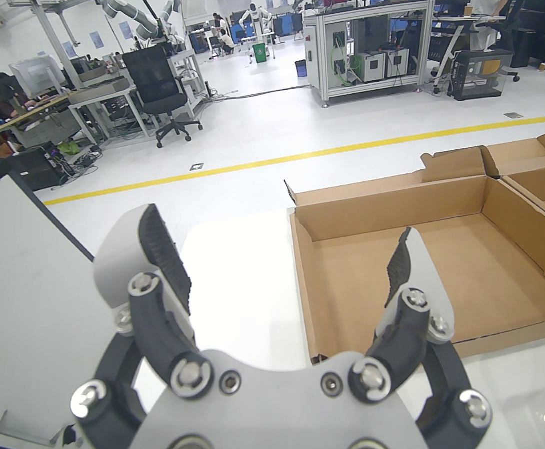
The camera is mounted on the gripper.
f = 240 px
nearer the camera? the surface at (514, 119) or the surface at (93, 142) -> the surface at (514, 119)
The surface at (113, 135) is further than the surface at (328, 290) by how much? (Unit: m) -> 3.27 m
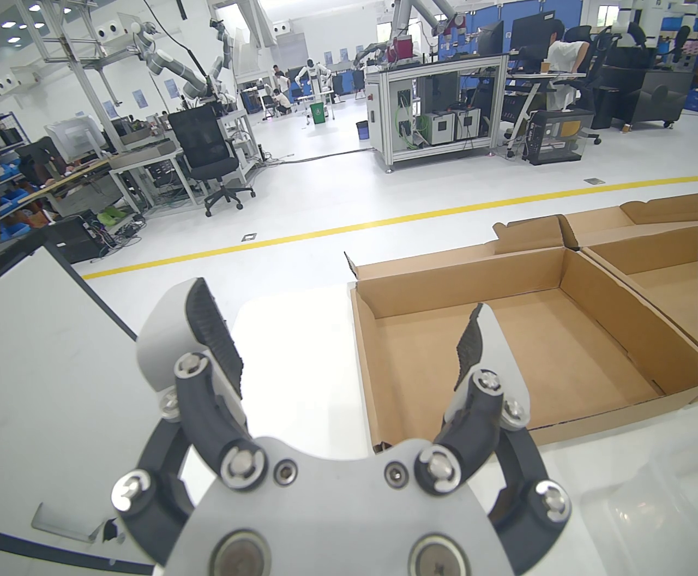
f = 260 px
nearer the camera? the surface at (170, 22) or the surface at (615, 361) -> the surface at (615, 361)
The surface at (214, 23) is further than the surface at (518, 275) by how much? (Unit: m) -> 2.79 m
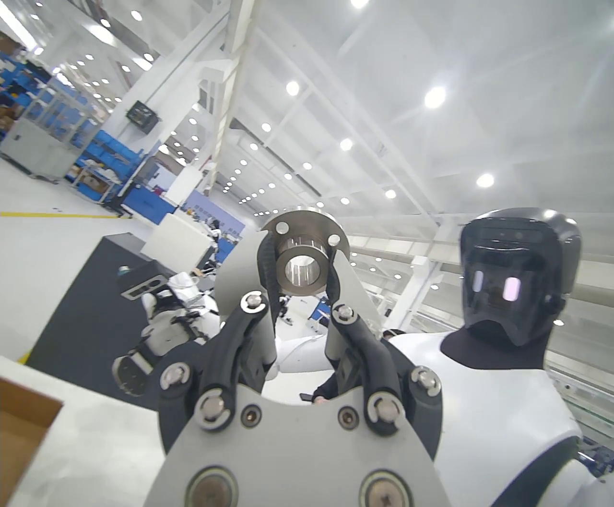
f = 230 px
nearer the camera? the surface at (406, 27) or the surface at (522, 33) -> the surface at (522, 33)
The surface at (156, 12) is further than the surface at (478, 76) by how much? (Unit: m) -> 1.26 m
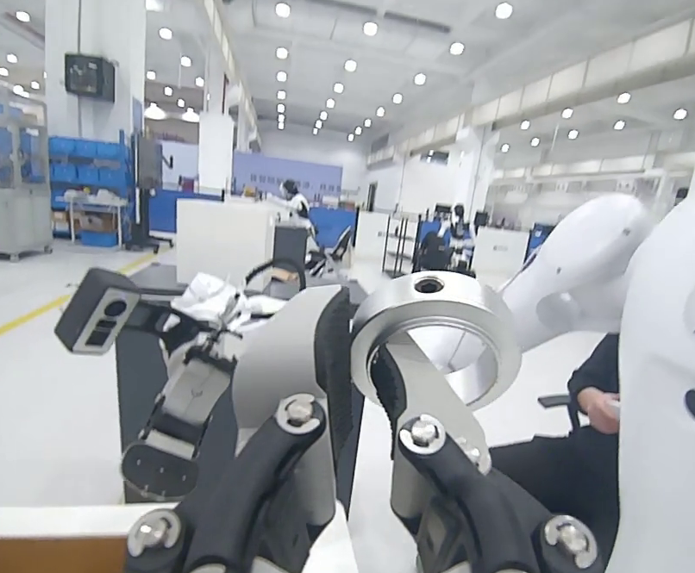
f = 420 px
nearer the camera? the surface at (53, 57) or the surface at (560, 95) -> the surface at (53, 57)
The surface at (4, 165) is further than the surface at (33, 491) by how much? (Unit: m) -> 3.28 m
